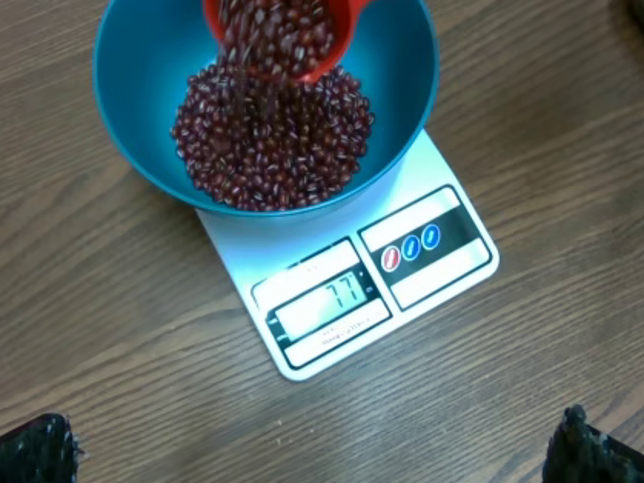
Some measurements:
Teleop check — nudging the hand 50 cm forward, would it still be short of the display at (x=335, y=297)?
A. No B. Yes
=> A. No
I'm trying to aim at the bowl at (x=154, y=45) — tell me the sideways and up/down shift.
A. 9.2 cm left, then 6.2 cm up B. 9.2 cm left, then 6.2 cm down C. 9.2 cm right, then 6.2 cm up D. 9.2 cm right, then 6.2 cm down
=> A. 9.2 cm left, then 6.2 cm up
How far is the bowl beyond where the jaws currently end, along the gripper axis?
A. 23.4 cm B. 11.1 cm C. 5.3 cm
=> A. 23.4 cm
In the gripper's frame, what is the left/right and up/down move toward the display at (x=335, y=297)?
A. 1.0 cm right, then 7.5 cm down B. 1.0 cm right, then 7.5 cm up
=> A. 1.0 cm right, then 7.5 cm down
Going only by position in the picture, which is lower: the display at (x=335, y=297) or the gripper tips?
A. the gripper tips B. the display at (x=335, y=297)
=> A. the gripper tips
